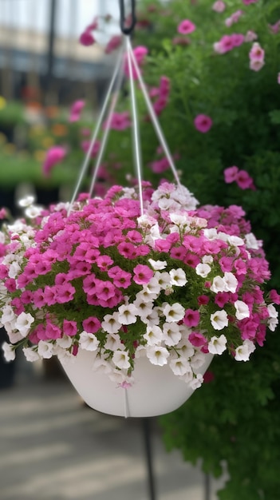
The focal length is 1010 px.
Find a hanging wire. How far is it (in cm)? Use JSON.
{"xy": [136, 126], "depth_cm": 185.2}
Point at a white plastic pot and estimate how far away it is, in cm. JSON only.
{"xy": [136, 397], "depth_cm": 172.2}
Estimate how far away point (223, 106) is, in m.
2.15
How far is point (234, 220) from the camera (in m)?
1.88
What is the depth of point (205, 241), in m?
1.69
